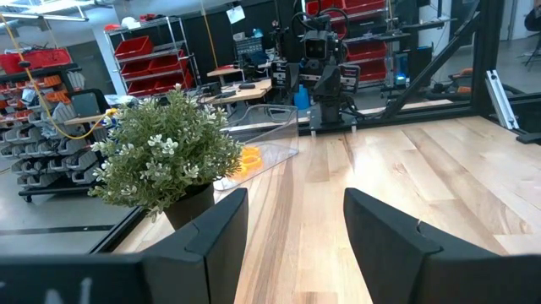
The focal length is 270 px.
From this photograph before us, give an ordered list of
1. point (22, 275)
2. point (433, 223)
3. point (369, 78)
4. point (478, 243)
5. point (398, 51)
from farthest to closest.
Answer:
point (369, 78) > point (398, 51) > point (433, 223) > point (478, 243) > point (22, 275)

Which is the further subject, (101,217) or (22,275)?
(101,217)

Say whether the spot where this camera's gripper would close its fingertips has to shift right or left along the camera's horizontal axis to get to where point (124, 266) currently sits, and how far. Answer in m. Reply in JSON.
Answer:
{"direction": "left", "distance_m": 0.029}

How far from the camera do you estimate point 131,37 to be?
4.363 metres

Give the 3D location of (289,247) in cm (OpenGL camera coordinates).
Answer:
(2.2, -12.6, -36.8)

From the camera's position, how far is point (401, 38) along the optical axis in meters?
3.390

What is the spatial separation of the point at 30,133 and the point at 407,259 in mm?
3371

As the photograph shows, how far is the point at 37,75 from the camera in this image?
2.298m

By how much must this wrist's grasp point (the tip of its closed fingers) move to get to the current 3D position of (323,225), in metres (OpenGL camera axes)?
(0.064, -0.084, -0.289)

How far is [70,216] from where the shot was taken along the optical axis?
2.428 meters

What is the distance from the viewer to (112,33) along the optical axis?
4.363 m

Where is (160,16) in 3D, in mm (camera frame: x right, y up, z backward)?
(-1782, 2182, -4295)

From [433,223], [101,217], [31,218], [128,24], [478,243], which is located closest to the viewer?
[478,243]

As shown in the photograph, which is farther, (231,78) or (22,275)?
(231,78)

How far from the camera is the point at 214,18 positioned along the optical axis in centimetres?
423.1

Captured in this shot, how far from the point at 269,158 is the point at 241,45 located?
13.077 ft

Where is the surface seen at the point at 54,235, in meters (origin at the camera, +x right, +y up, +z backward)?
(-1.761, -0.654, -2.183)

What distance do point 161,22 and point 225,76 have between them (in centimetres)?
145.7

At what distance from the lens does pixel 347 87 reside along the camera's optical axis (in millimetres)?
578

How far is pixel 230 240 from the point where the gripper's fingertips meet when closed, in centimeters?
3.9

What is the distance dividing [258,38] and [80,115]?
106.80 inches

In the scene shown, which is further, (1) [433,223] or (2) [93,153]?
(2) [93,153]

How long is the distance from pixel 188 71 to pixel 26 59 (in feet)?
7.958

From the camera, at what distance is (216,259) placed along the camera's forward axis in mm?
66

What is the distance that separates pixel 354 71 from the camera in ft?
1.803

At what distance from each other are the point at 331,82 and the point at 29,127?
3112mm

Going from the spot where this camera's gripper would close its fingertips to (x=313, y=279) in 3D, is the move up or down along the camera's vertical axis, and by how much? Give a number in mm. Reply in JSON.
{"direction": "down", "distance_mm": 125}
